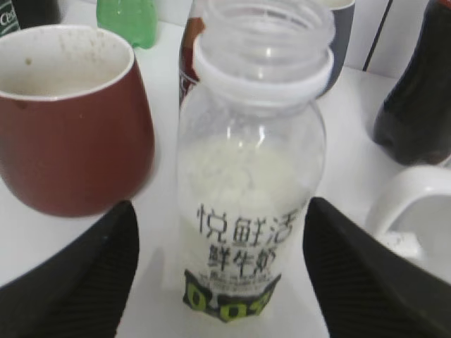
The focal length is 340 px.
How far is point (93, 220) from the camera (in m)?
0.20
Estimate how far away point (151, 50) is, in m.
0.36
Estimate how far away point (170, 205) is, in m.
0.21
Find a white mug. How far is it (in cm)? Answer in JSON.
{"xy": [418, 237], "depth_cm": 17.8}
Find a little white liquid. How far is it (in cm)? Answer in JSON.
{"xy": [243, 197], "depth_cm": 10.8}
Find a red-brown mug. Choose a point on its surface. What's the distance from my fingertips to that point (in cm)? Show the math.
Where the fingertips would meet: pixel (223, 228), depth ≈ 12.1 cm
Red-brown mug: pixel (77, 144), depth ≈ 16.5 cm
Ahead = object depth - fingertip depth = 16.5 - 12.1 = 4.4 cm
Right of the fingertips ≈ -7.0 cm
Down from the fingertips ≈ -3.1 cm
Straight-line distance = √(ahead² + right² + down²) = √(4.4² + (-7.0)² + (-3.1)²) = 8.8 cm
